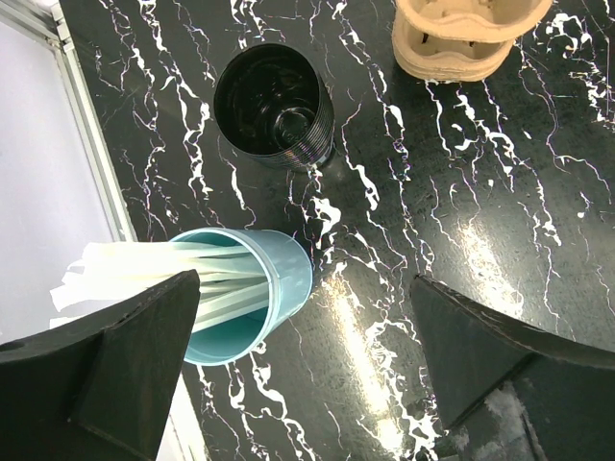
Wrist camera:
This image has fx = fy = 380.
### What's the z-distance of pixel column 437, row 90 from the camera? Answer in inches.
15.7 in

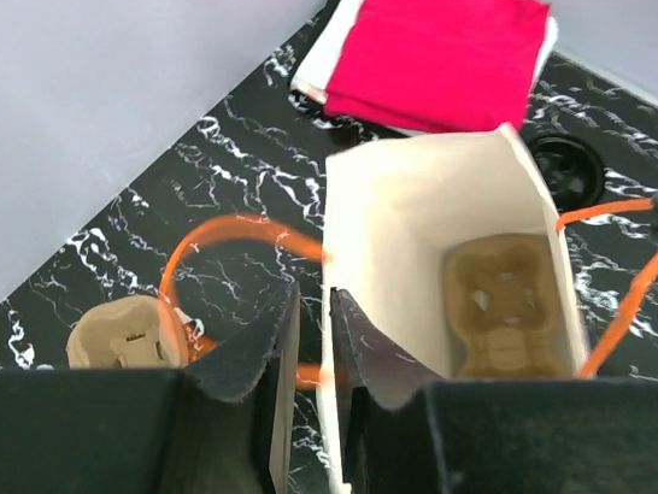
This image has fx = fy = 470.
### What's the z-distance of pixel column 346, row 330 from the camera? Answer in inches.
4.1 in

